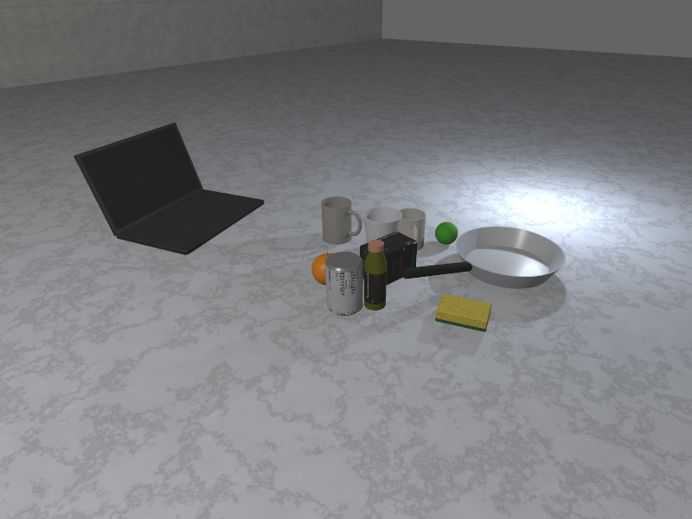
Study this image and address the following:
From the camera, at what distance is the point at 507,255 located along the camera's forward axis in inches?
45.03

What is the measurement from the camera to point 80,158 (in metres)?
1.18

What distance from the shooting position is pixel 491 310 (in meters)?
0.96

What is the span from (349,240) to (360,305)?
31.1cm

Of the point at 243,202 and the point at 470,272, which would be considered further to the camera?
the point at 243,202

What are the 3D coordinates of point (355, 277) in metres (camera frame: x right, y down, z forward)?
(0.019, 0.034, 0.909)

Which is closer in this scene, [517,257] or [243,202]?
[517,257]

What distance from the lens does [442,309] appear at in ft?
3.02

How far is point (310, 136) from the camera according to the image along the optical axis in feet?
6.89

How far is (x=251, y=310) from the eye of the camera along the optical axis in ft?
3.18

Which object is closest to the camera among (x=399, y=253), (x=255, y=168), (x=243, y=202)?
(x=399, y=253)

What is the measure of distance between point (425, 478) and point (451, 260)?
59.6cm

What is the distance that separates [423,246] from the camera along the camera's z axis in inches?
47.10

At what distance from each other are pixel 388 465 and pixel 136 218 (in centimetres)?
99.5

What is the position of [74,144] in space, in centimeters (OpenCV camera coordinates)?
(-115.9, -49.0, 203.5)

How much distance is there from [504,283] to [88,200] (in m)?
1.26

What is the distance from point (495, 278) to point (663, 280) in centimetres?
38.1

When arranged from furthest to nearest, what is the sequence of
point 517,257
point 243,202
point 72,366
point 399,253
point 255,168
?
point 255,168, point 243,202, point 517,257, point 399,253, point 72,366

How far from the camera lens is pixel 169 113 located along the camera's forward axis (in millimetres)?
2521

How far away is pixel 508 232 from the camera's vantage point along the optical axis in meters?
1.18

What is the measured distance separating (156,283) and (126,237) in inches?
9.97

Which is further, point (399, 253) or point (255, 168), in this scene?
point (255, 168)

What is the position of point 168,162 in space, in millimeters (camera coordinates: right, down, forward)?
(-529, -290, 1417)
